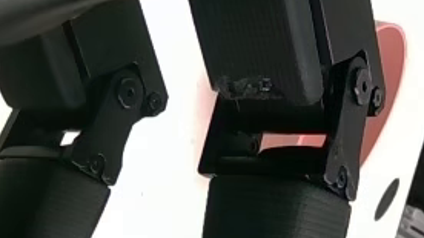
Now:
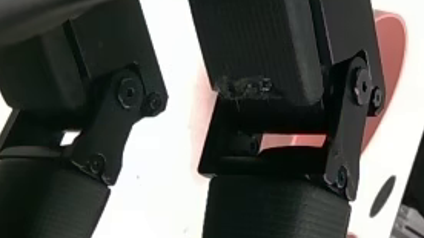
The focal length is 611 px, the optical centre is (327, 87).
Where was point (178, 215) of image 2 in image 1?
[183, 229]
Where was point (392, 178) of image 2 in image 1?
[396, 181]
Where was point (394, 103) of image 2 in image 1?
[395, 108]
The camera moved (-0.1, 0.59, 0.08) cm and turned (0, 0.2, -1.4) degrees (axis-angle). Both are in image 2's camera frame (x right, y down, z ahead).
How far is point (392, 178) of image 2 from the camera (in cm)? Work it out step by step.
Same point in image 1: (396, 181)
Lens distortion: small
Corrected for the turn = (396, 181) rotated by (0, -0.2, 1.4) degrees = (392, 183)
Shift in y = 183 − 178 = 5 px, too small to triangulate
Depth ≈ 73.3 cm
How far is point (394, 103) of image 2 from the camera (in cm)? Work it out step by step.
Same point in image 1: (395, 108)
Lens distortion: small
Corrected for the turn = (395, 108) rotated by (0, -0.2, 1.4) degrees = (392, 110)
Shift in y = 110 − 103 = 7 px, too small to triangulate
Depth ≈ 59.9 cm
